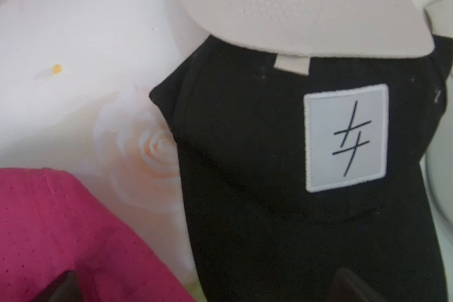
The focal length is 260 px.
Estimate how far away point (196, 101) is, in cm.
13.7
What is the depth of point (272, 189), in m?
0.142
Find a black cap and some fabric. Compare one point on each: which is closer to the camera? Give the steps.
Black cap: pixel (276, 133), depth ≈ 13.5 cm
Fabric: pixel (4, 229), depth ≈ 9.1 cm
Comparison: 9.1 < 13.5
Answer: fabric
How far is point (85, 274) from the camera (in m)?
0.092
